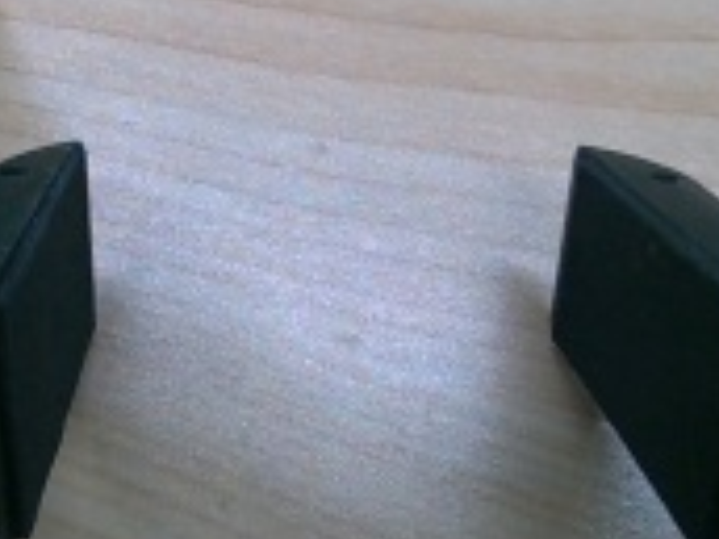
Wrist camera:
In the real scene, the spot at (428, 206) and the spot at (486, 348) are separated by 19 millimetres, point to point.
The spot at (39, 223) sits 74 millimetres from the camera.
The camera depth at the spot at (604, 282) is 90 millimetres.
The actual distance between the spot at (604, 282) and the spot at (77, 110) is close to 69 millimetres.
Measured from the camera, the spot at (378, 181) is 116 millimetres away.
Measured point to point, the spot at (39, 223) and the spot at (131, 382) are 32 millimetres apart.
As far as I can tell, the spot at (77, 110) is 115 millimetres from the camera.
The spot at (486, 348) is at a depth of 108 millimetres.
